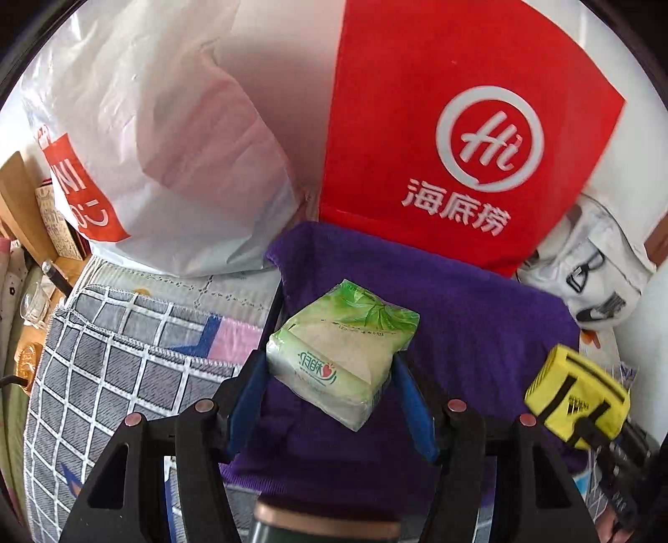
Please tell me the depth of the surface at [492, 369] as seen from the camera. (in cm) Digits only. 20.0
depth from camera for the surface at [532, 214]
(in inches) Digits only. 6.5
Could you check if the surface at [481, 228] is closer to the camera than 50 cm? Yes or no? yes
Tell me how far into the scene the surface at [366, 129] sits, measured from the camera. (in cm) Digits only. 14.8
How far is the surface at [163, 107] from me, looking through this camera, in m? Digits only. 0.076
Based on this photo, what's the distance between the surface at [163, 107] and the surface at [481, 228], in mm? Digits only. 241
